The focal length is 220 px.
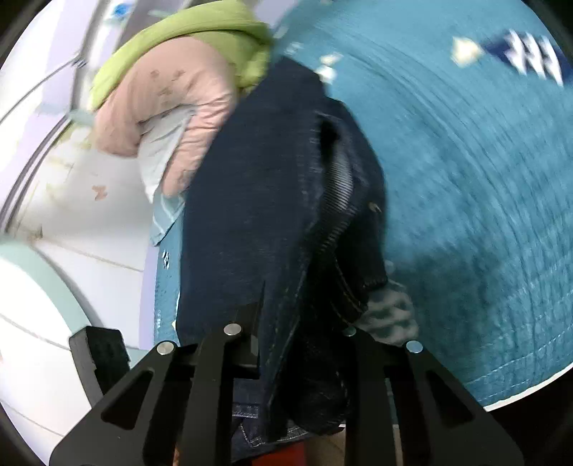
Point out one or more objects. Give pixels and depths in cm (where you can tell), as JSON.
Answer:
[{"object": "bedspread", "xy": [483, 186]}, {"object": "pink garment", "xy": [168, 107], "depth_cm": 45.0}, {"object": "jeans", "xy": [265, 200]}]

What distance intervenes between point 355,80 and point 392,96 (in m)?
0.072

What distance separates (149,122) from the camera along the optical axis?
506 mm

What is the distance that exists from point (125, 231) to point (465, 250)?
1065 millimetres

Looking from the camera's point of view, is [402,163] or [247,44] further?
[247,44]

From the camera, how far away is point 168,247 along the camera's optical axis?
2.447ft

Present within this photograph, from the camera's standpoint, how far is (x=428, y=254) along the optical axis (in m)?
0.124

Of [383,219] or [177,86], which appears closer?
[383,219]

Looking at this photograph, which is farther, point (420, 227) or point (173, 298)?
point (173, 298)

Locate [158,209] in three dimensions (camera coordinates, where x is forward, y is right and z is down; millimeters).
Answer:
(784, -517, -95)

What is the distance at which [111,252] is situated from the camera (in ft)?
2.303

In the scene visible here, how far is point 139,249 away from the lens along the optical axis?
0.801m

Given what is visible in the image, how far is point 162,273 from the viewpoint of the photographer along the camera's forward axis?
28.64 inches

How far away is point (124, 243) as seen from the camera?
29.94 inches

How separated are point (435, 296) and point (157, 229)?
943 mm

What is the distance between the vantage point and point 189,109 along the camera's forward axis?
47.0cm

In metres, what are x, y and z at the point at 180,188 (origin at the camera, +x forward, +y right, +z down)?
(0.639, -0.339, -0.143)

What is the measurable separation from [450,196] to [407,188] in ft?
0.116
